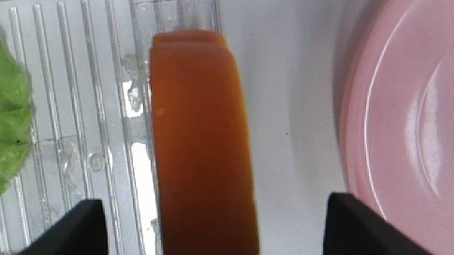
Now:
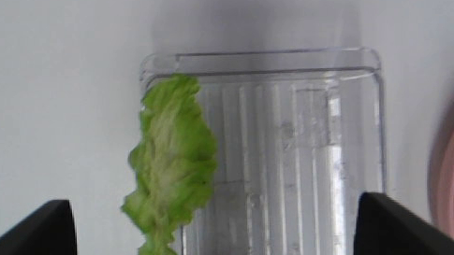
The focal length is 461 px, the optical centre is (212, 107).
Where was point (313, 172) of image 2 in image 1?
hidden
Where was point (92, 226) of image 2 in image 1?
out of view
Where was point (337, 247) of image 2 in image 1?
hidden
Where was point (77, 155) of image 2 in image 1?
out of view
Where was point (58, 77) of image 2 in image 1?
out of view
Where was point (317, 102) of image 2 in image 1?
[170, 20]
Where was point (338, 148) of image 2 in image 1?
hidden
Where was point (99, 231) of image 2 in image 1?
out of view
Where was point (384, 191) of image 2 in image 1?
[274, 139]
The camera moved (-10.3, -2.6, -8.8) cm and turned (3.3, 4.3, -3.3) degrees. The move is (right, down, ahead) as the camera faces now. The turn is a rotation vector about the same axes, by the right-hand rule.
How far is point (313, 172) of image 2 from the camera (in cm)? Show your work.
Same point in image 1: hidden, so can't triangulate
Depth by eye ~ 30.6 cm
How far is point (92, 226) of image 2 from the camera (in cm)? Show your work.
Same point in image 1: out of view, so can't triangulate
Depth by eye ~ 29.5 cm
